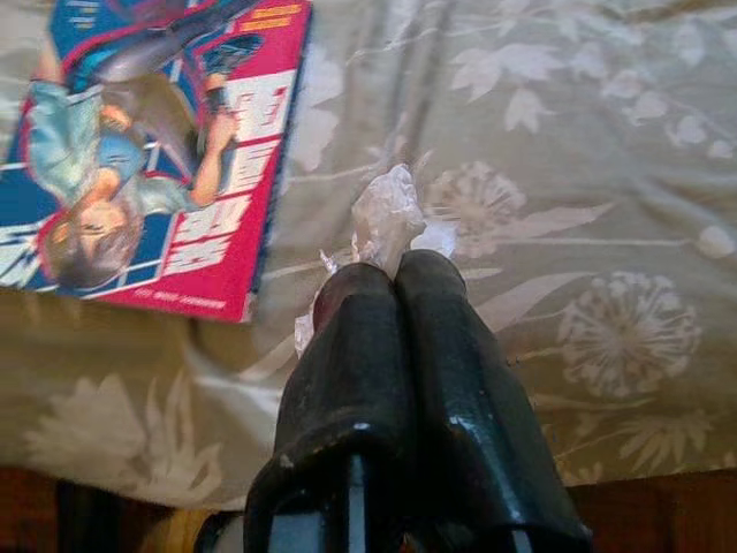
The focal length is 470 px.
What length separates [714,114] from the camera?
0.951ft

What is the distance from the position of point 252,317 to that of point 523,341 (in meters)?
0.16

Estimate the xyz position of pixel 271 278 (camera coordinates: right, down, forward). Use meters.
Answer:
(-0.051, 0.002, 0.249)

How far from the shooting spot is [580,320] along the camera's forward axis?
0.28 m

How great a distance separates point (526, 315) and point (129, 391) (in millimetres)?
238

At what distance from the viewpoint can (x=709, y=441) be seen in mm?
284

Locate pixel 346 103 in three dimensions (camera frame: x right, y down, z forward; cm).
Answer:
(-1.3, -10.2, 27.7)

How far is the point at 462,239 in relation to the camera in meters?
0.27

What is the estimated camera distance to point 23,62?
0.860 feet

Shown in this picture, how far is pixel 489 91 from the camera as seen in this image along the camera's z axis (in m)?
0.28

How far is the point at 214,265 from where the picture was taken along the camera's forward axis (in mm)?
244

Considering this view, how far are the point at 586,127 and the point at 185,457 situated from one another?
31.6 centimetres

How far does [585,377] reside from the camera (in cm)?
28.2

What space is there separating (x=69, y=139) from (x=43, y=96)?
0.03m

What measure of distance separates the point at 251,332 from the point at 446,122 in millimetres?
168

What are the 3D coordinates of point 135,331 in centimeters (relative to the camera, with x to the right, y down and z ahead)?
(-12.8, 3.1, 25.7)

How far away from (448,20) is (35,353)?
0.32m

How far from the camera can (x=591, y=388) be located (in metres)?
0.28
